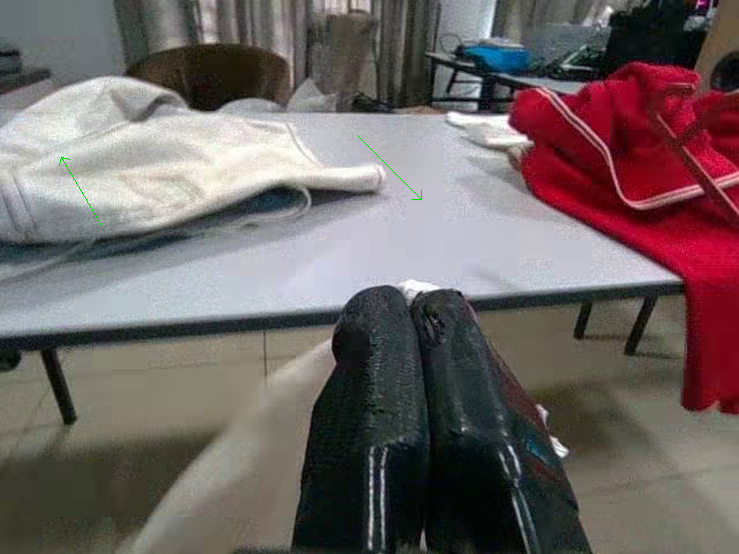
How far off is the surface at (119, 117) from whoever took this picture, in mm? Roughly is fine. Around 509 mm
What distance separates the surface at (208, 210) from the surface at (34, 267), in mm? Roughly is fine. Around 127 mm
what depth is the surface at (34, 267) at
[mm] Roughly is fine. Around 329 mm
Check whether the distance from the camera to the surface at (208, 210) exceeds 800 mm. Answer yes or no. No
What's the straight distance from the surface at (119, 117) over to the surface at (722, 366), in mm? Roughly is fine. Around 649 mm
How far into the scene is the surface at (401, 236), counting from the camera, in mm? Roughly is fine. Around 441 mm
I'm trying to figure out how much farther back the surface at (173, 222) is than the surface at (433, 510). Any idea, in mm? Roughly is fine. Around 307 mm
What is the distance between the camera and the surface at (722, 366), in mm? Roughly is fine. Around 426 mm
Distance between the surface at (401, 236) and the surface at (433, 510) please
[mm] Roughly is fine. Around 387 mm
